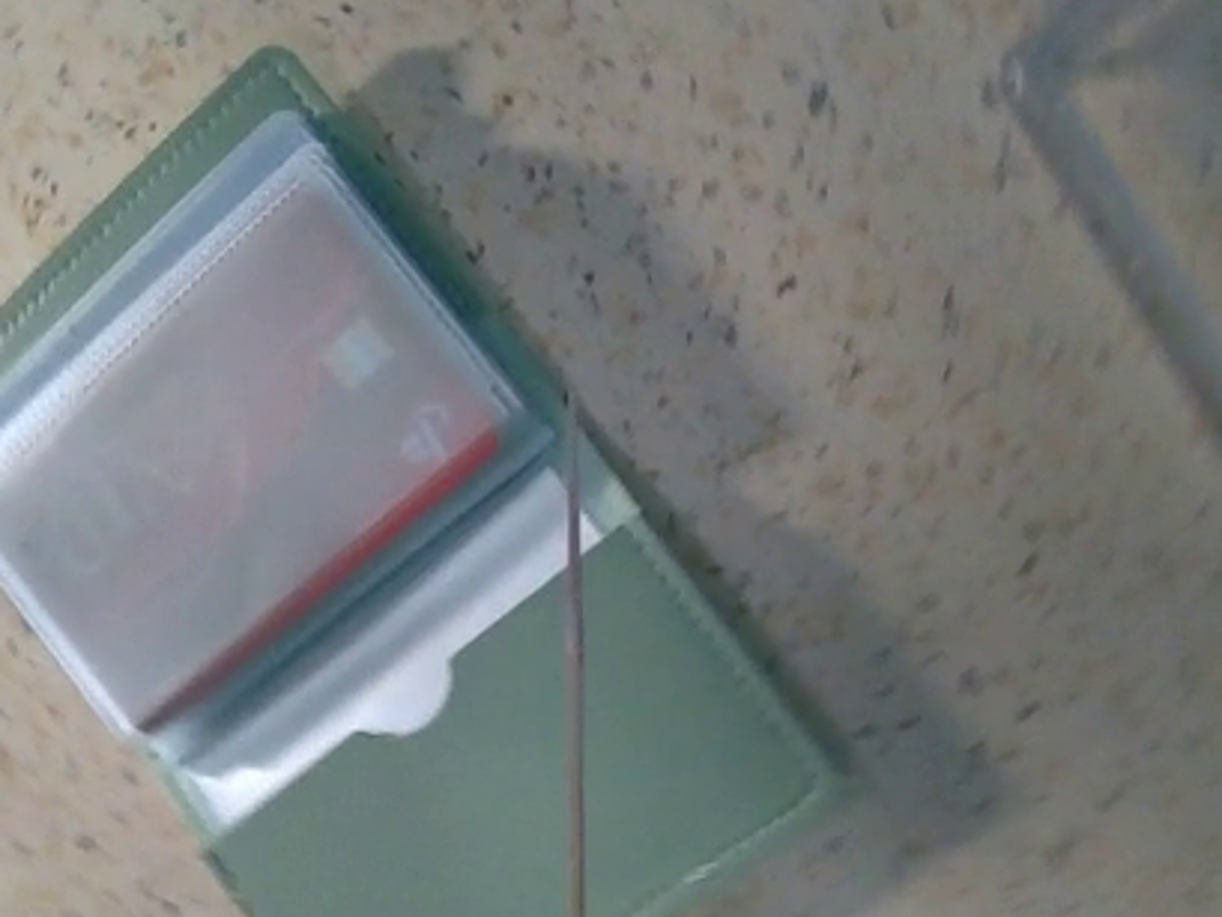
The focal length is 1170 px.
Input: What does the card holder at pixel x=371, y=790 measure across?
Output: ~0.097 m.
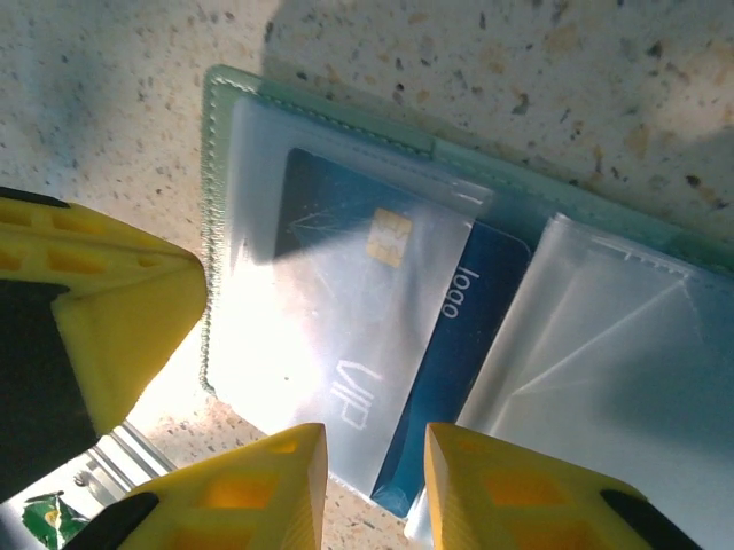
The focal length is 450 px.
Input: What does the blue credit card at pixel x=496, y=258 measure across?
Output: ~0.011 m.
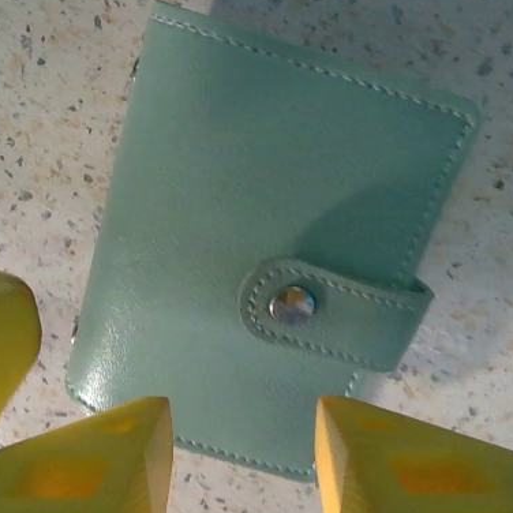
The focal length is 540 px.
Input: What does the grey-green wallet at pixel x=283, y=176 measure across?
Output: ~0.078 m.
